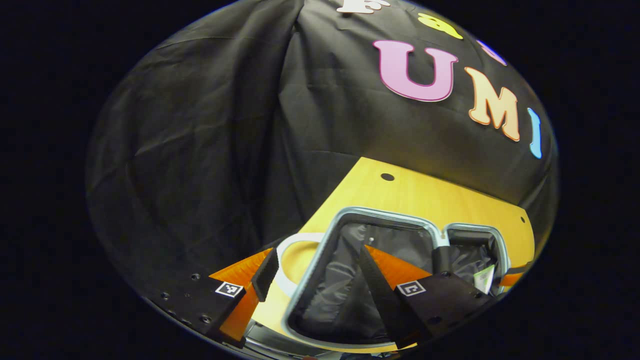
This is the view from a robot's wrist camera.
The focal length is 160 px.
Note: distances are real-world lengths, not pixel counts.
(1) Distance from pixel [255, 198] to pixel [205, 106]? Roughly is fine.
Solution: 0.48 m
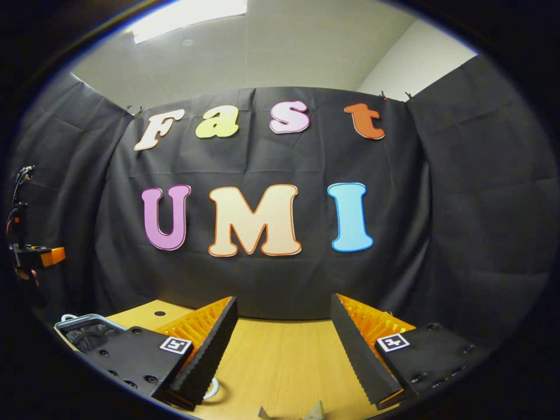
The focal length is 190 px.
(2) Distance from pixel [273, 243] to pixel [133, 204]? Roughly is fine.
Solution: 0.69 m
